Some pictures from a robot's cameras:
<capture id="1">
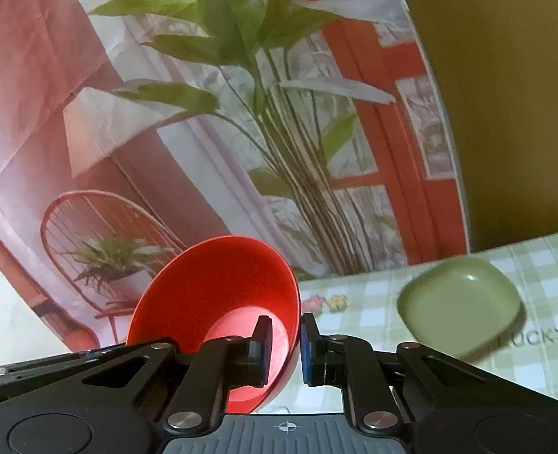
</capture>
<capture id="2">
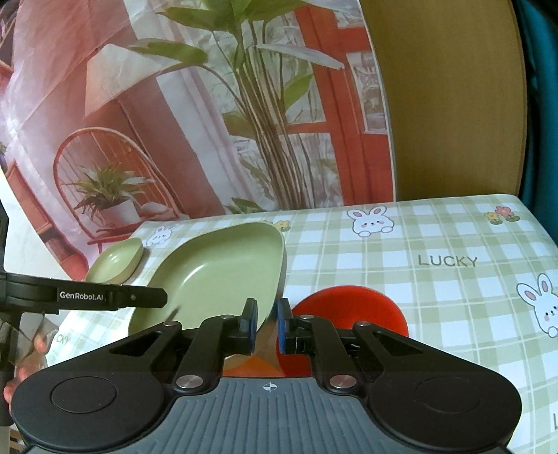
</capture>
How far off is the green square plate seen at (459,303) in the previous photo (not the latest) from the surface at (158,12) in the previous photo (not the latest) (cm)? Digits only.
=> 56.4
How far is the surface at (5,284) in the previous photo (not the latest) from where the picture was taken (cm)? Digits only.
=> 90.0
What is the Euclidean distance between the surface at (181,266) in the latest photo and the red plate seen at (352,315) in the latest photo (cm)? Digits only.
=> 17.7
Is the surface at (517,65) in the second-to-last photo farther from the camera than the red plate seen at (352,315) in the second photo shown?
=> yes
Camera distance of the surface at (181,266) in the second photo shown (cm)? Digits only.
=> 22.5
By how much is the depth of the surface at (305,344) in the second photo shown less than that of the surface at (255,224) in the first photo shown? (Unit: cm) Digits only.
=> 48.7
